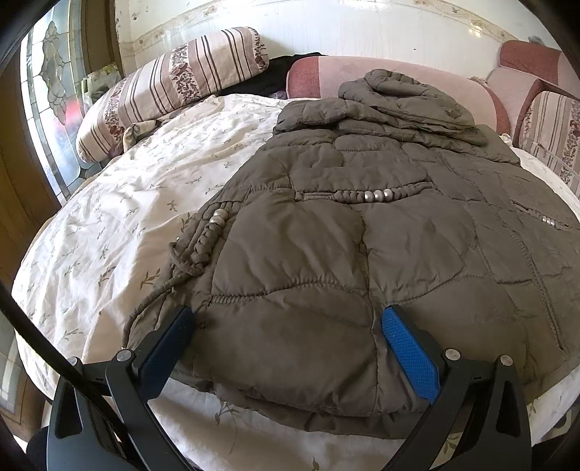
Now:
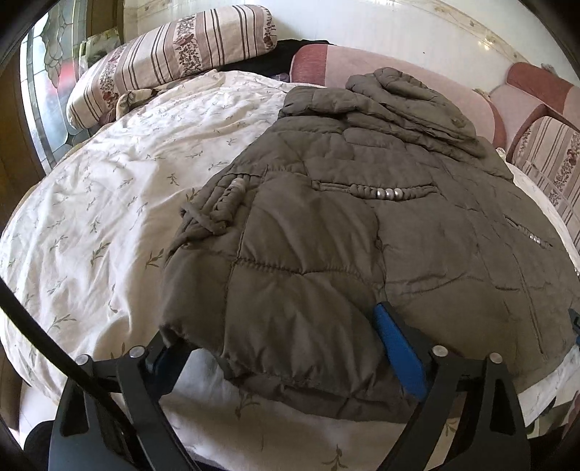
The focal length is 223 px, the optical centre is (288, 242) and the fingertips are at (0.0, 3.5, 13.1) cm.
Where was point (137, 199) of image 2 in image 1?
[138, 225]
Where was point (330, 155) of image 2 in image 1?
[317, 165]
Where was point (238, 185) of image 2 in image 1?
[217, 219]
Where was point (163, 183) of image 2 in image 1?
[162, 210]
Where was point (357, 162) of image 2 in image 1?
[345, 168]
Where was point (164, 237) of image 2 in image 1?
[158, 259]
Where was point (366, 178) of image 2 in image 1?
[353, 183]
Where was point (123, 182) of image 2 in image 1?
[129, 212]
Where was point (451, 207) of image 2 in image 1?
[446, 200]
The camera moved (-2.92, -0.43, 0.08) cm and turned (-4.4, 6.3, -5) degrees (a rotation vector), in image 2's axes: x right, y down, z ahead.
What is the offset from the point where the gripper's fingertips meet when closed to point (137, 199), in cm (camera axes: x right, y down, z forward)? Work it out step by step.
In image 1: (138, 225)
Lens distortion: large, but it has little effect on this depth
Without the rotation = (138, 225) rotated by (4.4, -6.3, 5) degrees = (100, 190)
Shift in x = 100 - 137 = -37 px
Pixels from centre = 100 - 288 = -188 px
Depth = (focal length * move right - pixels from centre * move ahead) / shift = (223 * (-2.92) - (-188) * 0.08) / (-37) = (-651.16 - (-15.04)) / (-37) = -636.12 / (-37) = 17.2 cm
Right of the camera: about -14.3 cm
Down from the camera: about -4.0 cm
Offset = (right, down, depth) - fingertips = (-14.3, -4.0, 17.2) - (0.0, 3.5, 13.1) = (-14.3, -7.5, 4.1) cm
Between the fingers? no
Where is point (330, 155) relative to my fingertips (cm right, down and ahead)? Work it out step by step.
In image 1: (317, 165)
Lens distortion: small
Without the rotation = (317, 165) rotated by (4.4, -6.3, 5) degrees = (300, 148)
Shift in x = 300 - 330 = -30 px
Pixels from centre = 300 - 288 = 12 px
Depth = (focal length * move right - pixels from centre * move ahead) / shift = (223 * (-2.92) - 12 * 0.08) / (-30) = (-651.16 - 0.96) / (-30) = -652.12 / (-30) = 21.7 cm
Right of the camera: about 4.3 cm
Down from the camera: about -9.0 cm
Offset = (right, down, depth) - fingertips = (4.3, -9.0, 21.7) - (0.0, 3.5, 13.1) = (4.3, -12.5, 8.6) cm
Between the fingers? no
